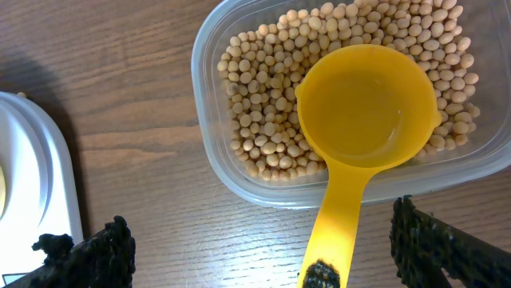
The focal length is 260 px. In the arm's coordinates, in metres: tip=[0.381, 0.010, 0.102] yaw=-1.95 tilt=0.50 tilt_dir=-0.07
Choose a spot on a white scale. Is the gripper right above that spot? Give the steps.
White scale: at (41, 212)
Spot straight below the gripper: (266, 212)
Gap right in the picture ≈ -0.191 m
Gap up in the picture ≈ -0.017 m
Picture right, in the arm's axes = (cos(yaw), sin(yaw)) = (cos(-1.95), sin(-1.95)) = (-0.370, -0.929)
Picture up, in the arm's axes = (-sin(yaw), cos(yaw)) = (0.929, -0.370)
Move = gap right × picture right + gap up × picture up = -0.191 × (-0.370, -0.929) + (-0.017) × (0.929, -0.370) = (0.055, 0.184) m
New position = tip + move = (0.381, 0.010) + (0.055, 0.184) = (0.436, 0.194) m
Distance to move = √(0.055² + 0.184²) = 0.192 m
Lined up (within 0.02 m)? 0.192 ≥ 0.02, so no
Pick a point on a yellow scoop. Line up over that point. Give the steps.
Yellow scoop: at (370, 116)
Spot straight below the gripper: (266, 212)
Gap right in the picture ≈ 0.057 m
Gap up in the picture ≈ 0.053 m
Picture right, in the arm's axes = (cos(yaw), sin(yaw)) = (cos(-1.95), sin(-1.95)) = (-0.370, -0.929)
Picture up, in the arm's axes = (-sin(yaw), cos(yaw)) = (0.929, -0.370)
Move = gap right × picture right + gap up × picture up = 0.057 × (-0.370, -0.929) + 0.053 × (0.929, -0.370) = (0.028, -0.073) m
New position = tip + move = (0.381, 0.010) + (0.028, -0.073) = (0.409, -0.063) m
Distance to move = √(0.028² + (-0.073)²) = 0.078 m
Lined up before moving (within 0.02 m)? 0.078 ≥ 0.02, so no
